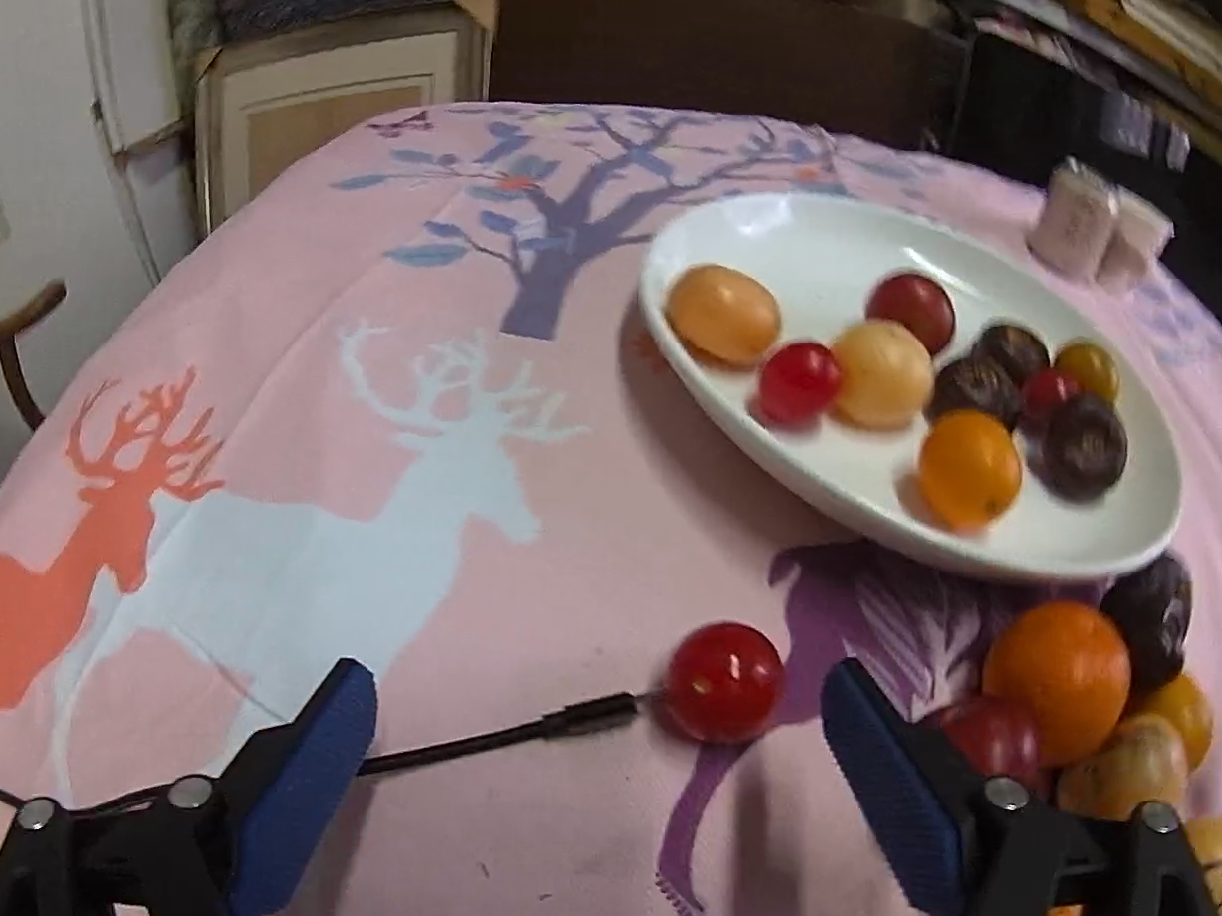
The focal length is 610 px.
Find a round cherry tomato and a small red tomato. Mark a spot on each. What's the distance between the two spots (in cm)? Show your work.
Round cherry tomato: at (802, 376), depth ≈ 19.1 cm
Small red tomato: at (724, 677), depth ≈ 13.2 cm
Difference across the image ≈ 9.0 cm
Depth difference = 19.1 - 13.2 = 5.9 cm
Distance = √(difference across the image² + depth difference²) = √(9.0² + 5.9²) = 10.8 cm
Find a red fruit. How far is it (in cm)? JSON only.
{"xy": [995, 731], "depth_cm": 11.1}
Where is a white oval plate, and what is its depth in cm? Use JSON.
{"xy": [818, 250], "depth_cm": 29.0}
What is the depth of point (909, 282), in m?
0.218
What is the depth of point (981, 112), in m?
0.761
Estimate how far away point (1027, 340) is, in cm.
22.3
